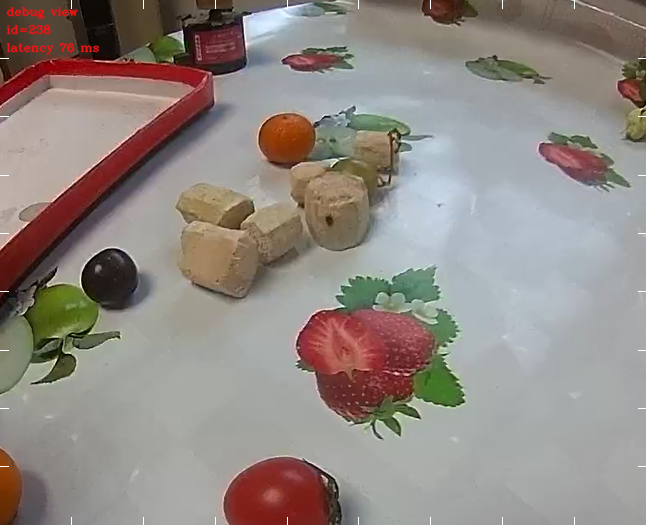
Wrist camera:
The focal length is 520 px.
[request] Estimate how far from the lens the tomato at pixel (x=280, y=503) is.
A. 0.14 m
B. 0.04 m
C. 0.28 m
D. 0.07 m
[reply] A. 0.14 m
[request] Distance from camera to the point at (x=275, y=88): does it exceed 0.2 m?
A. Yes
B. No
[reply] A. Yes
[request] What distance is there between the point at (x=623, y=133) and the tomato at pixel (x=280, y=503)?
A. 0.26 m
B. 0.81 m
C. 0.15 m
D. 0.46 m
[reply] D. 0.46 m
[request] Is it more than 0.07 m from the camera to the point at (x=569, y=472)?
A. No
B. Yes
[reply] B. Yes
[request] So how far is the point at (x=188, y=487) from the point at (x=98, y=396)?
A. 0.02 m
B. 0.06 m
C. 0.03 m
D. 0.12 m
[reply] B. 0.06 m
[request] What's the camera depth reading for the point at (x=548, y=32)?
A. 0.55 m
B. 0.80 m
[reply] A. 0.55 m
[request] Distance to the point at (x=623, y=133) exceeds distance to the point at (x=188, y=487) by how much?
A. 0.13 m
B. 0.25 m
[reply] B. 0.25 m
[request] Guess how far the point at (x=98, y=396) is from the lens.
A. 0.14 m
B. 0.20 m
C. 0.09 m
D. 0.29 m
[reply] B. 0.20 m
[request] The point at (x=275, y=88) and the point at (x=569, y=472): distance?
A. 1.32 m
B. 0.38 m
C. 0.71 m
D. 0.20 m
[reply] B. 0.38 m
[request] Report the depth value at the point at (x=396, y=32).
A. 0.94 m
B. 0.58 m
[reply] B. 0.58 m
